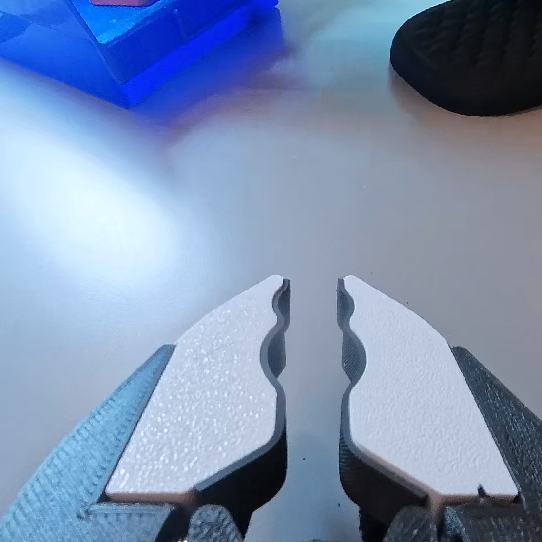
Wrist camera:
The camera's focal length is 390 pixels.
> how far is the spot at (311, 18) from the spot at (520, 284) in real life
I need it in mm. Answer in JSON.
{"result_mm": 317}
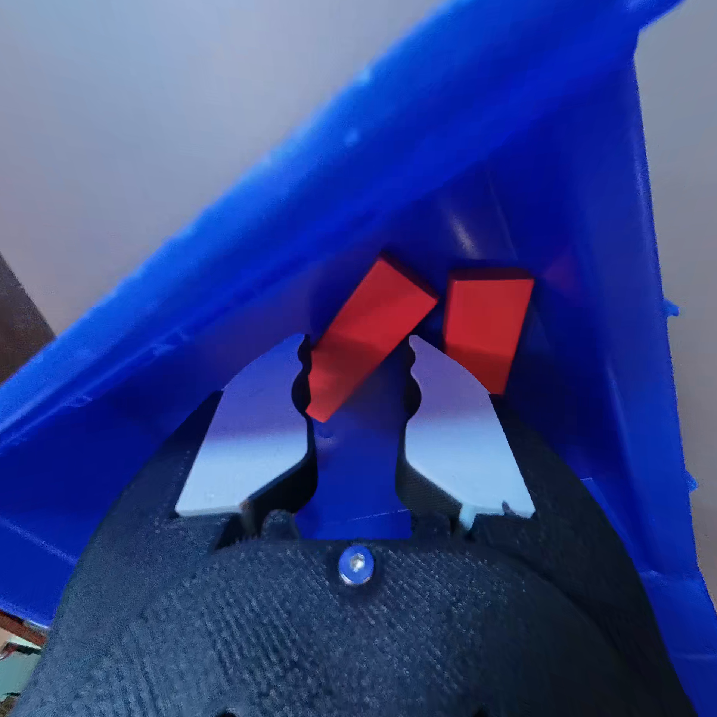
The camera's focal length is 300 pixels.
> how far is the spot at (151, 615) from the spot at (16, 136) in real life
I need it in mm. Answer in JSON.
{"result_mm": 190}
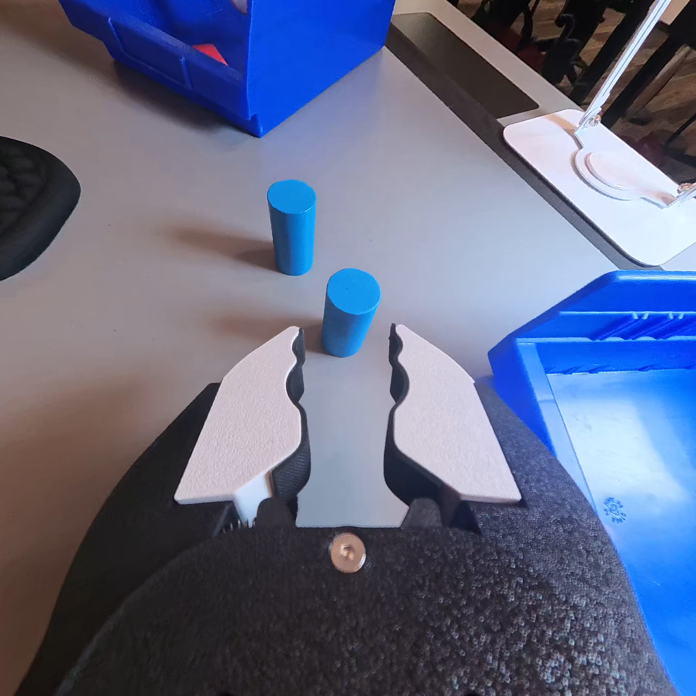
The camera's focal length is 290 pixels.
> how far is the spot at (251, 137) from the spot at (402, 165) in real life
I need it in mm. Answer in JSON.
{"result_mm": 152}
